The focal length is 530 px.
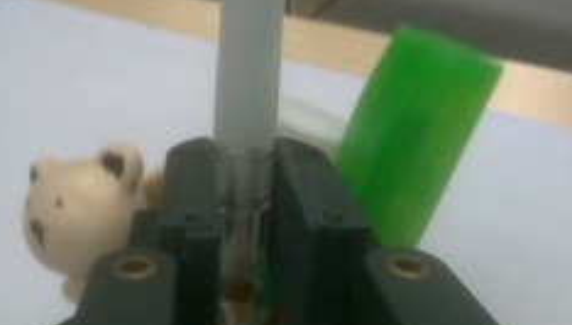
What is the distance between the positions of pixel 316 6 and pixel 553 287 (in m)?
1.722

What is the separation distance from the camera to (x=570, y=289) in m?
0.219

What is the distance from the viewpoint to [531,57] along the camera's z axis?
168.7cm

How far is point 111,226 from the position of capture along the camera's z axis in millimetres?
100

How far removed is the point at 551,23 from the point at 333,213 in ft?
6.585

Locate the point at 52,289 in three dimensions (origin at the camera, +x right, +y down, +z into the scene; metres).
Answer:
(-0.093, 0.051, 0.200)

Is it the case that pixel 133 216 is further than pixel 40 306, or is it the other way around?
pixel 40 306

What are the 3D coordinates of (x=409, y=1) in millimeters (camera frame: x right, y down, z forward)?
(425, -571, 1958)

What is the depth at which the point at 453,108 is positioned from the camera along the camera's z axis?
4.06 inches

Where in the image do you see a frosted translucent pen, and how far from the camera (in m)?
(248, 37), 0.094 m

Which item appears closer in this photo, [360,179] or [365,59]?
[360,179]

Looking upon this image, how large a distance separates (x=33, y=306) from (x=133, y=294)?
15.8cm

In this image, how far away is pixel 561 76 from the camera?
375 millimetres

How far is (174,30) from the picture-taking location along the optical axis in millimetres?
408

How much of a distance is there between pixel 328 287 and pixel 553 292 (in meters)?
0.170

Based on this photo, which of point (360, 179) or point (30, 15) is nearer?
point (360, 179)

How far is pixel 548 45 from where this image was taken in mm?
1749

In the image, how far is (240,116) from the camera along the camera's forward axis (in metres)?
0.096
